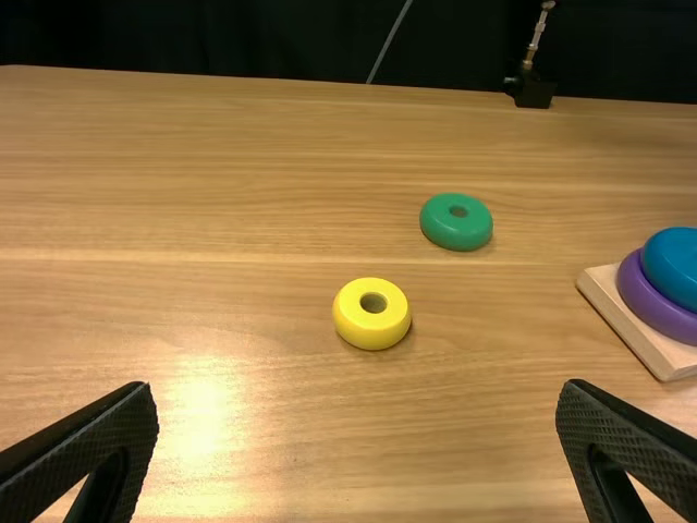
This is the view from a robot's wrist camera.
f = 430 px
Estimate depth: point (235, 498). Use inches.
Approximately 7.5 in.
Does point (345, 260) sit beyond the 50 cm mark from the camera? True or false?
false
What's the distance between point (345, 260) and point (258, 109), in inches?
My estimate is 10.7 in.
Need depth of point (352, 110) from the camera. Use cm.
That's 51.1 cm.
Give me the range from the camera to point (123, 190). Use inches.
14.0 in, roughly.
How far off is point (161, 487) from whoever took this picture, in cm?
Its depth is about 19.2 cm.
